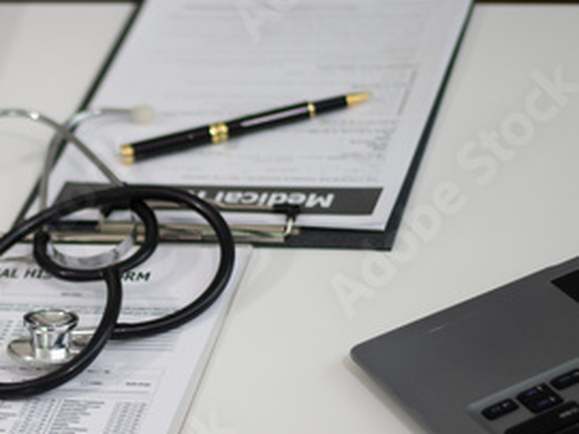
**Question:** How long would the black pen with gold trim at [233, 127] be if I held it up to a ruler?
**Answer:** 15.1 cm.

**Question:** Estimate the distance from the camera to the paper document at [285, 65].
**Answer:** 119.0 cm.

